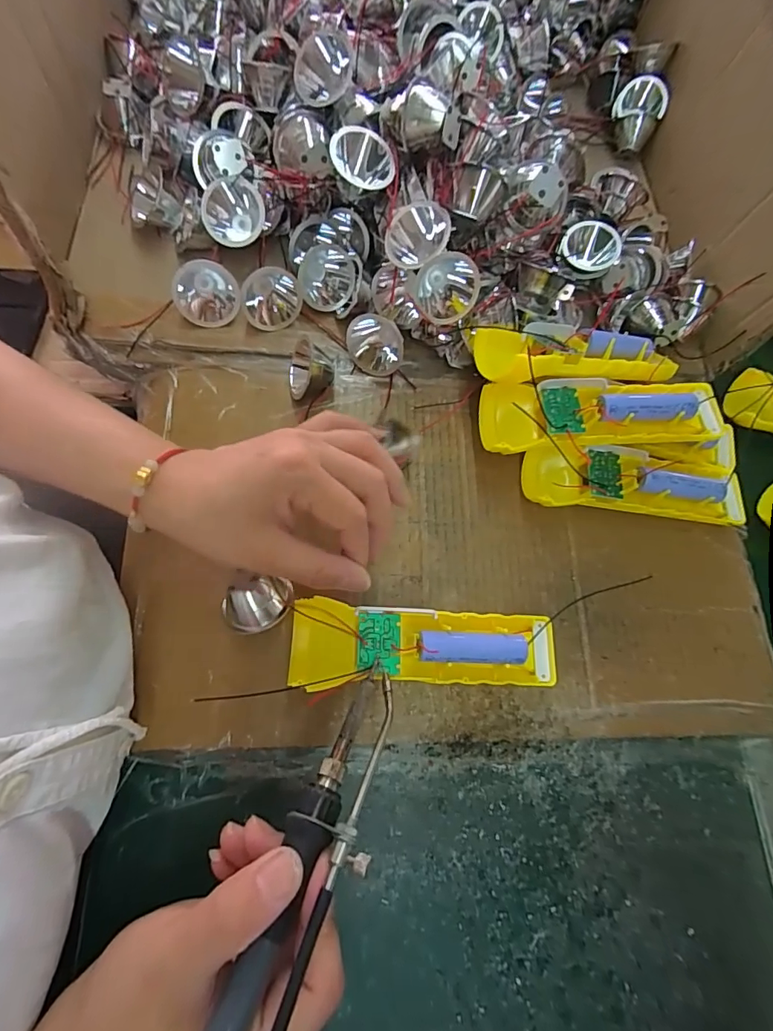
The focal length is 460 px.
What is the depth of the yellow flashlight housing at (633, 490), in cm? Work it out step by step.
Opposite edges: (520, 470), (741, 494)
True size ≈ 15.5 cm
Size in the image = √((741 - 520)² + (494 - 470)²) = 222 px
Depth = focal length × true size / size in the image = 460 × 15.5 / 222 = 32.1 cm
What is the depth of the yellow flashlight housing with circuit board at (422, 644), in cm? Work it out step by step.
Opposite edges: (290, 642), (554, 642)
True size ≈ 16.0 cm
Size in the image = 554 - 290 = 264 px
Depth = focal length × true size / size in the image = 460 × 16.0 / 264 = 27.9 cm
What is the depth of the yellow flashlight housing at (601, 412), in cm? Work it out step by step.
Opposite edges: (478, 421), (718, 407)
True size ≈ 15.8 cm
Size in the image = √((718 - 478)² + (421 - 407)²) = 240 px
Depth = focal length × true size / size in the image = 460 × 15.8 / 240 = 30.3 cm
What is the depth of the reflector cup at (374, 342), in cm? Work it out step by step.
Opposite edges: (375, 314), (375, 377)
True size ≈ 4.6 cm
Size in the image = 377 - 314 = 63 px
Depth = focal length × true size / size in the image = 460 × 4.6 / 63 = 33.6 cm
